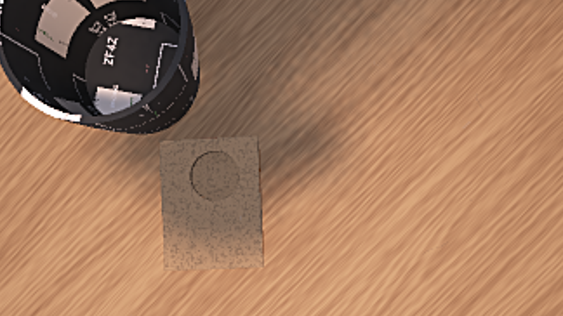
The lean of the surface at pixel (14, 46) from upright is 2 degrees.
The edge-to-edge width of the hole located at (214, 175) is 0.024 m.
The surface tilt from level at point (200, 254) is 0 degrees.
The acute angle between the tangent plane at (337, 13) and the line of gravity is 90 degrees.
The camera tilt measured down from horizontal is 85 degrees.
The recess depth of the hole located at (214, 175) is 0.004 m.
